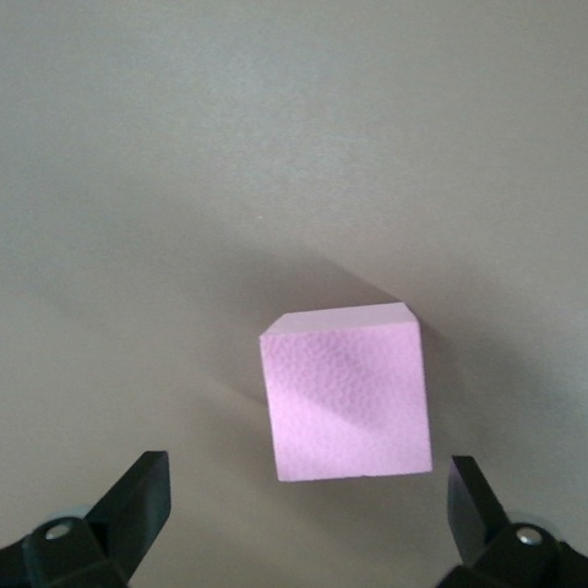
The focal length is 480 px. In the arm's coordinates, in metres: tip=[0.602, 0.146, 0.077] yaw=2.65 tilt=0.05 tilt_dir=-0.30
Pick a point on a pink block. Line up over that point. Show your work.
Pink block: at (344, 382)
Where the gripper would land: (315, 452)
Gap right in the picture ≈ 0.012 m
Gap up in the picture ≈ 0.028 m
Picture right, in the arm's axes = (cos(yaw), sin(yaw)) = (cos(2.65), sin(2.65)) = (-0.882, 0.472)
Picture up, in the arm's axes = (-sin(yaw), cos(yaw)) = (-0.472, -0.882)
Move = gap right × picture right + gap up × picture up = 0.012 × (-0.882, 0.472) + 0.028 × (-0.472, -0.882) = (-0.024, -0.019) m
Target = tip + move = (0.602, 0.146) + (-0.024, -0.019) = (0.578, 0.127) m
Distance to move = √((-0.024)² + (-0.019)²) = 0.031 m
Lined up already (within 0.02 m)? 0.031 ≥ 0.02, so no
